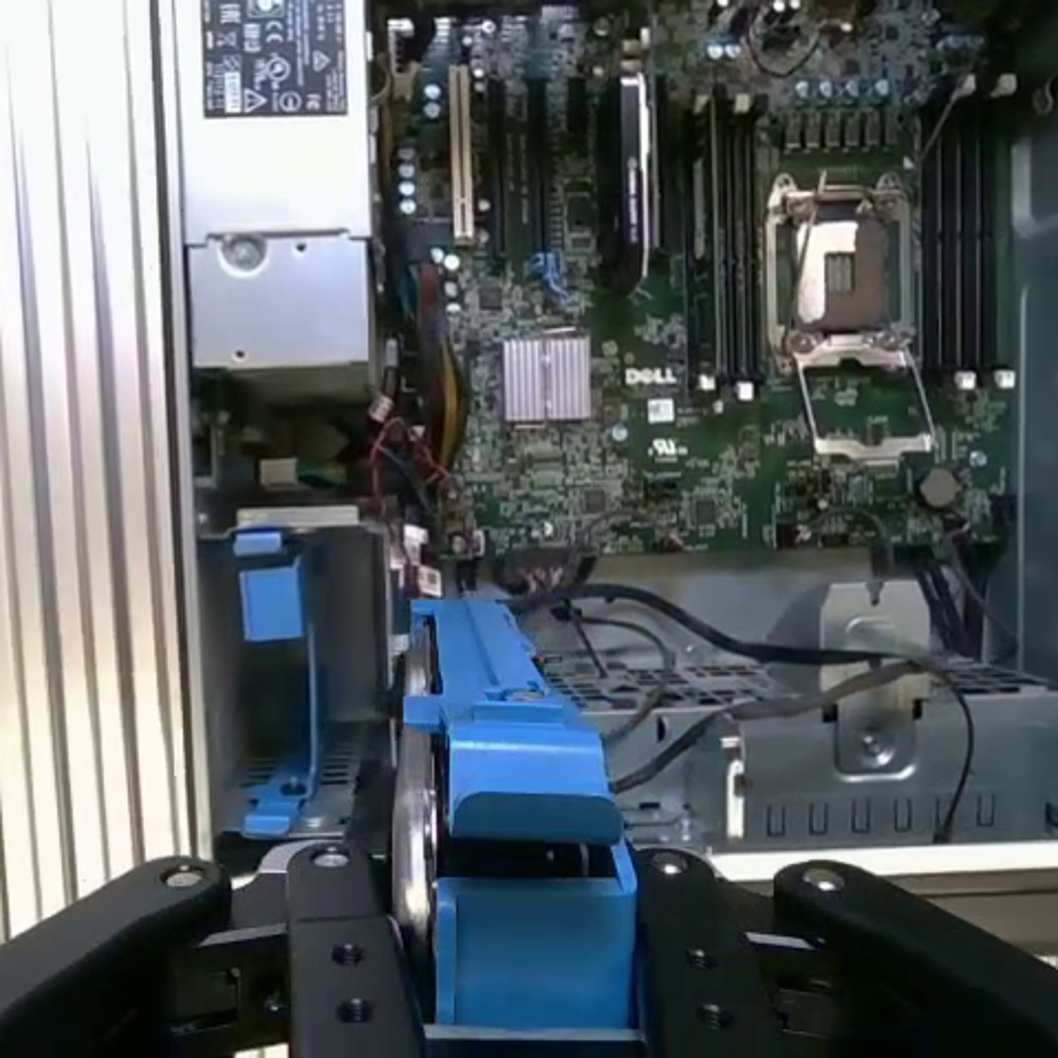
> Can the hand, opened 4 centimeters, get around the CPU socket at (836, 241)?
no
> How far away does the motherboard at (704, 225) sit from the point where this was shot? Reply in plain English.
Looking through the camera, the motherboard at (704, 225) is about 0.443 meters away.
